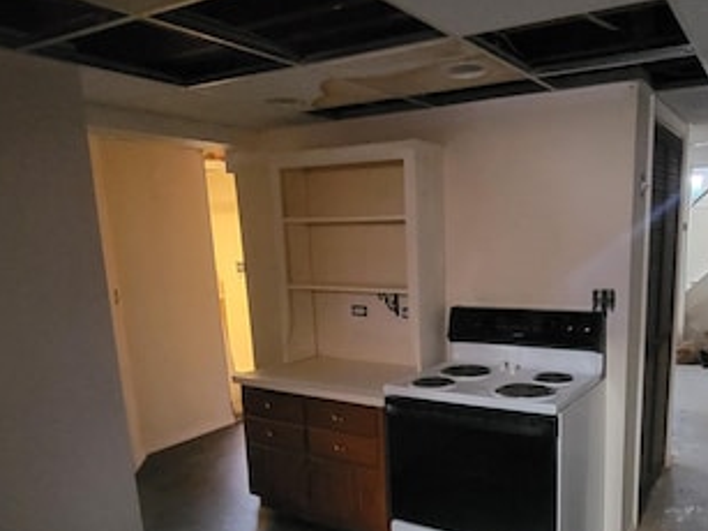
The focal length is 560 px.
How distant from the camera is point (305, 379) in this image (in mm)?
2924

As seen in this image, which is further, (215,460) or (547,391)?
(215,460)

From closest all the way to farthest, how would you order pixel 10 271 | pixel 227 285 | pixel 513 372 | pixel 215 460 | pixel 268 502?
pixel 10 271 → pixel 513 372 → pixel 268 502 → pixel 215 460 → pixel 227 285

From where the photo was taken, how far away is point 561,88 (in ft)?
8.26

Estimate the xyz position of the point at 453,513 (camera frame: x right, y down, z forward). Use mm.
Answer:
(431, 1073, 2261)

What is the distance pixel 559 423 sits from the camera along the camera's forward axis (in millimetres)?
1964

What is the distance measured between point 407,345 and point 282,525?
1242 millimetres

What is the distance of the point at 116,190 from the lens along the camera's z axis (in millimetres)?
4289

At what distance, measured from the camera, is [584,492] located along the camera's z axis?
223 cm

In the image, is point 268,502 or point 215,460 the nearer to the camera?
point 268,502

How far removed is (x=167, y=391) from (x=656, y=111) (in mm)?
3889

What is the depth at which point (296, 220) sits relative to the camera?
3.32 m

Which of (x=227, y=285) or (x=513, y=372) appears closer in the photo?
(x=513, y=372)

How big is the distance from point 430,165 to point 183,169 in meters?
2.47

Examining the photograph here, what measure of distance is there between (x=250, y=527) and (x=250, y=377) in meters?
0.88

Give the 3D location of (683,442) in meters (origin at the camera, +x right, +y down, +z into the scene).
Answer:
(2.56, 1.36, 3.82)

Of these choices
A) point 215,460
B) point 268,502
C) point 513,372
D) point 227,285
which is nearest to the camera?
point 513,372

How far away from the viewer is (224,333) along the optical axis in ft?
16.9

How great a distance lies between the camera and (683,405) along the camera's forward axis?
15.3 feet

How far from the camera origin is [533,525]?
2.02 meters

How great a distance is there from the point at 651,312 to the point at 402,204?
1.46m

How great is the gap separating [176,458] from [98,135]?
90.8 inches

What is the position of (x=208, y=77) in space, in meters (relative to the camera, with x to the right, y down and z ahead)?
(-0.55, -0.73, 2.59)
